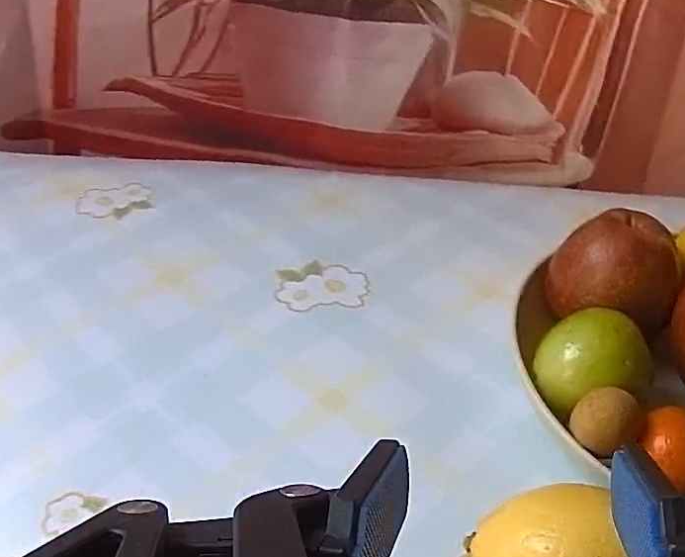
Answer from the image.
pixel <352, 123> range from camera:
20.9 inches
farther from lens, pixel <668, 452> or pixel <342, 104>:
pixel <342, 104>
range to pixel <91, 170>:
16.9 inches
